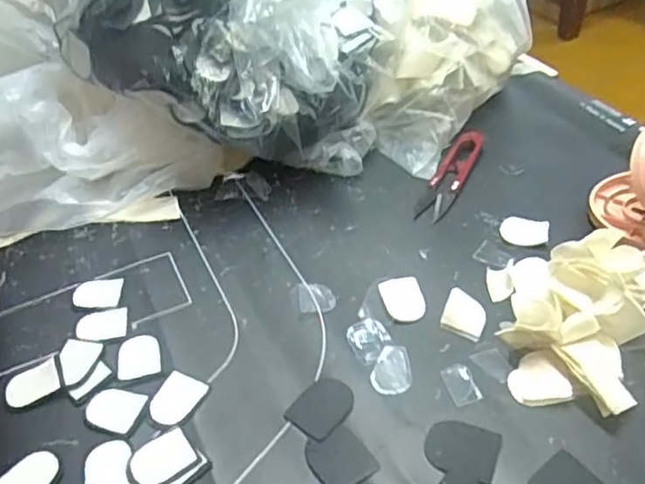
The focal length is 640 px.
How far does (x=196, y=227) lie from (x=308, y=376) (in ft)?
0.528

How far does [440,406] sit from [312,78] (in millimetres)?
229

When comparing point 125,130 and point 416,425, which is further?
point 125,130

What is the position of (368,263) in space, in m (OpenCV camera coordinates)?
(0.030, 0.014, 0.415)

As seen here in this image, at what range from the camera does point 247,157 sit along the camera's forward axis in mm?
485

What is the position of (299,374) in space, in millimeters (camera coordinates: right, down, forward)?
(-13, 73, 355)

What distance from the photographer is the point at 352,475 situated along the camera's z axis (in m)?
0.310

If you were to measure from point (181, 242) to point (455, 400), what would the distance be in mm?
220

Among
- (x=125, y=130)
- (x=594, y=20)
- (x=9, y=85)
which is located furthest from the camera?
(x=594, y=20)

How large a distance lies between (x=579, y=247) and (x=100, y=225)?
32.0cm

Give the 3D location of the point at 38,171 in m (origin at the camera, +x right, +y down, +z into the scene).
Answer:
(-0.198, -0.049, 0.448)

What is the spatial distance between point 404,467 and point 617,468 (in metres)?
0.099

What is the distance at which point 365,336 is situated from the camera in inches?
14.66

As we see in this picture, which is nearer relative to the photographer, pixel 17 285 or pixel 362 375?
pixel 362 375

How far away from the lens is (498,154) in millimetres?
486

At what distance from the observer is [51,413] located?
13.79 inches

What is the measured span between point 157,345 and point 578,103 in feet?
1.247

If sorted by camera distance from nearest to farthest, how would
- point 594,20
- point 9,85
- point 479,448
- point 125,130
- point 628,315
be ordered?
point 479,448 < point 628,315 < point 9,85 < point 125,130 < point 594,20

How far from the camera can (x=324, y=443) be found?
1.068 feet

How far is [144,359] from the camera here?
37.2 centimetres

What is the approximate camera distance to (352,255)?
0.423 metres

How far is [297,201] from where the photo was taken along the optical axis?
0.474 meters

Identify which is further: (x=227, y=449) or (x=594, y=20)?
(x=594, y=20)
